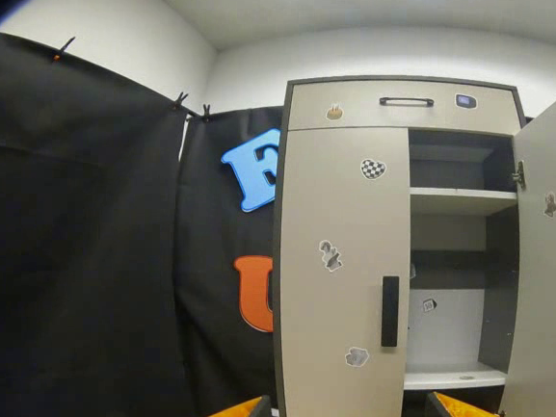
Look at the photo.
Question: From this vantage point, how far off is the spot at column 479, row 256 in m?
Answer: roughly 0.722m

Question: From this vantage point, how far off is the grey shoe cabinet at column 403, row 104 in m?
Answer: roughly 0.600m

Question: From this vantage point, how far off is the black handle at column 389, row 311 in m?
Answer: roughly 0.493m

Question: From this vantage point, how far off is the spot at column 266, row 169 in m?
Answer: roughly 1.195m

Question: From this vantage point, how far off is the spot at column 464, row 334 in m?
Answer: roughly 0.680m

Question: From this vantage point, how far off is the spot at column 149, row 288 in m?
Answer: roughly 0.997m

Question: If I'm looking through this camera, how far away is the spot at column 393, row 68 in m?
Answer: roughly 1.487m

Question: Measure the black handle at column 389, row 311 to the grey shoe cabinet at column 403, row 104, straight line. Report lengths in m.
Answer: roughly 0.491m

